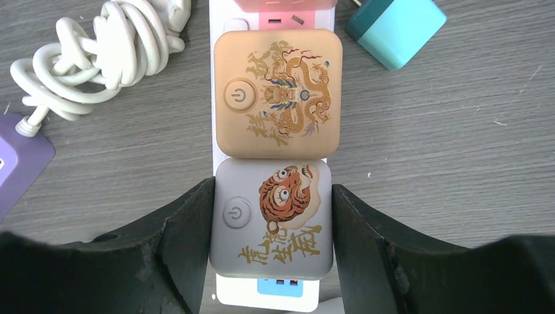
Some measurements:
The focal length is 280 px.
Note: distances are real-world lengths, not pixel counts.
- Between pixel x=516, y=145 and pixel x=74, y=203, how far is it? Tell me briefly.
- About 0.340 meters, straight-line.
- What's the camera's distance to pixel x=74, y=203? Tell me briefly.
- Roughly 0.236 meters from the viewpoint.
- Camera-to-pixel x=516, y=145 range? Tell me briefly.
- 0.191 meters from the camera.
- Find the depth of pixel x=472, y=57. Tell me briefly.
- The depth is 0.182 meters.
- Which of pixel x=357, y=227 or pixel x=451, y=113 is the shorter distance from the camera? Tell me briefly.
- pixel x=357, y=227
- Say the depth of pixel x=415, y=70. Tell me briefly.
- Close to 0.187 meters.
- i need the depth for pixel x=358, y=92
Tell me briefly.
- Pixel x=358, y=92 sits about 0.194 meters away.
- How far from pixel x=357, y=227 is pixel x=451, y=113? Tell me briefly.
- 0.139 meters
